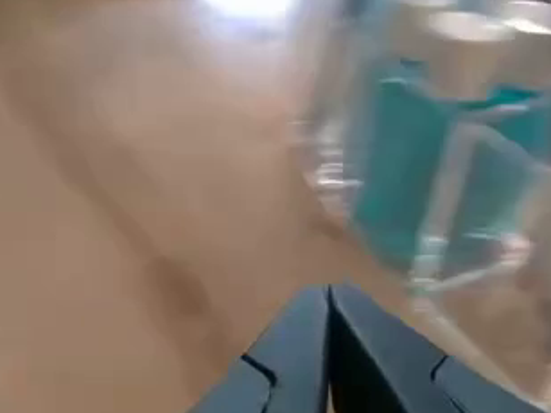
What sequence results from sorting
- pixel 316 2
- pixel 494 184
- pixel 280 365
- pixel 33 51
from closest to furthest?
pixel 280 365
pixel 494 184
pixel 33 51
pixel 316 2

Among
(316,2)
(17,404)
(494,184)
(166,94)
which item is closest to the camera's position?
(17,404)

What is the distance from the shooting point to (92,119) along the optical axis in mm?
308

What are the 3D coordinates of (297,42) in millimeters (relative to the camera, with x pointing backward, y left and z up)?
(-390, -14, 109)

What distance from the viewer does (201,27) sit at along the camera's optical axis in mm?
402

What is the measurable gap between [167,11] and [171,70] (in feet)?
0.302

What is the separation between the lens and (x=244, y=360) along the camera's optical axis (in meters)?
0.075

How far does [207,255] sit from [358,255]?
0.060 metres

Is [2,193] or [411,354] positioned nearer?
[411,354]

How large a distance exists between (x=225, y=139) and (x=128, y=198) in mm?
64

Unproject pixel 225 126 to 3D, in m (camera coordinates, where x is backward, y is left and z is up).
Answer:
(-0.307, 0.026, 0.042)

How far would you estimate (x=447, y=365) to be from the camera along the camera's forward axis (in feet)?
0.237

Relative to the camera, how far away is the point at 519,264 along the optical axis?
0.725ft

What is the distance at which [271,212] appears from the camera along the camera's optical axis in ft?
0.830

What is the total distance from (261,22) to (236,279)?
247 millimetres

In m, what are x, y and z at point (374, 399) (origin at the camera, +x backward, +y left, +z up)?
(-0.075, -0.013, -0.025)

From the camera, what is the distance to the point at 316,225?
0.812 feet

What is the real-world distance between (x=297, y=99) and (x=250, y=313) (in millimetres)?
159

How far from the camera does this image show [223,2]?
43.6cm

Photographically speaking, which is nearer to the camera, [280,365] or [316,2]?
[280,365]

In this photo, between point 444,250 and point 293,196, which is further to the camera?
point 293,196

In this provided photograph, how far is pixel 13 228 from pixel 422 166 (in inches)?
6.51

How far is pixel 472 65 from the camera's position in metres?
0.187
